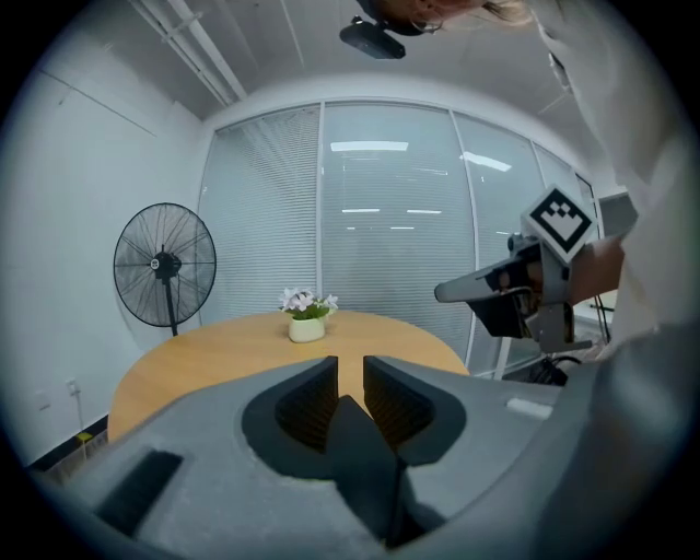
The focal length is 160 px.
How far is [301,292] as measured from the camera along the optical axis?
573 mm

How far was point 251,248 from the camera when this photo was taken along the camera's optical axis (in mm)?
1067

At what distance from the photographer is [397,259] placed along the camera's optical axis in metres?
1.051

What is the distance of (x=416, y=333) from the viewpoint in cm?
60.0

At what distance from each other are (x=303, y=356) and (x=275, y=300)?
2.473ft

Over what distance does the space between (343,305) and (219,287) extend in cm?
98.2

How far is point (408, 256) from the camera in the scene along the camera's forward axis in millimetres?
1048

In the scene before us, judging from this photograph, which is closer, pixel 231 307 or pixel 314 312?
pixel 314 312

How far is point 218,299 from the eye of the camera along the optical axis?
109.1cm

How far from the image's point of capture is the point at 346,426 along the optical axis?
0.199 m

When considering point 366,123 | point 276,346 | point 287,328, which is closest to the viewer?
point 276,346

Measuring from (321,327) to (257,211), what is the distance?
0.987 meters

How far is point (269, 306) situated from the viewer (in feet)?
3.553

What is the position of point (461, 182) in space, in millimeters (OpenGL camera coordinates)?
(832, 706, -1008)

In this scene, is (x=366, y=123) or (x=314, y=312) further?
(x=366, y=123)

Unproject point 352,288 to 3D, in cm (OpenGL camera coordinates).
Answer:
(1.5, -8.1, -106.6)

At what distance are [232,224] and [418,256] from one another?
1364 millimetres

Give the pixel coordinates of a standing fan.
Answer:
[164, 265]
